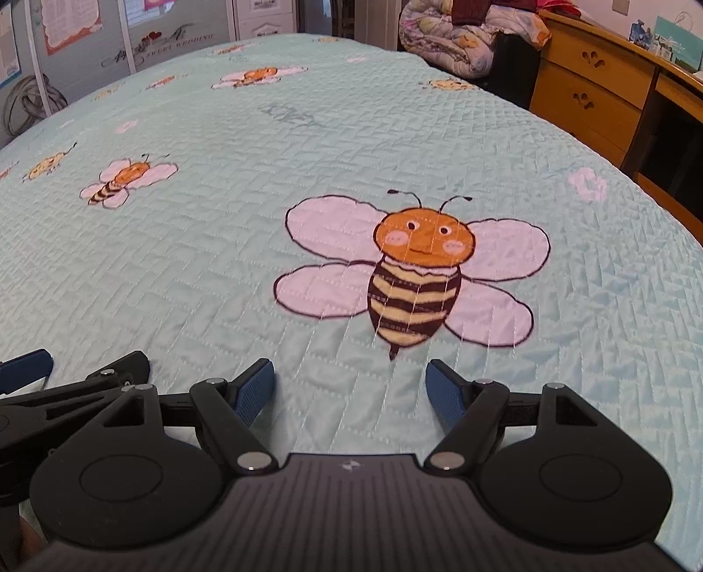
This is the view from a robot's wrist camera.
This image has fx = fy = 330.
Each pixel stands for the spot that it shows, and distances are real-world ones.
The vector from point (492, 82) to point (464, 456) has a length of 1191 millimeters.
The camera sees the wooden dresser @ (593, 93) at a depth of 660 millimeters.
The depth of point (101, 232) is 229 millimeters.
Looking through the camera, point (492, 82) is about 886 millimeters away.
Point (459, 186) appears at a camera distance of 252 millimeters.
